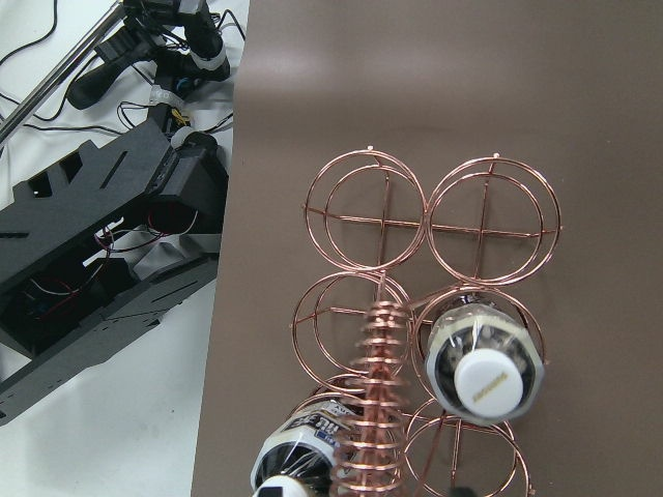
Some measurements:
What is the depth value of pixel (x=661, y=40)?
405 mm.
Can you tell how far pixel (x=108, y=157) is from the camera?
508 mm.
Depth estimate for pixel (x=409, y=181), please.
450 mm.
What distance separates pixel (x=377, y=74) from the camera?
459 mm.
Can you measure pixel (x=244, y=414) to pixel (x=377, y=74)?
358 mm.
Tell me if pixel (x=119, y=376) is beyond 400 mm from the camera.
Yes.
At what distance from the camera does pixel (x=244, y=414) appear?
481 mm.
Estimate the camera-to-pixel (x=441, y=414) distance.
432 mm.
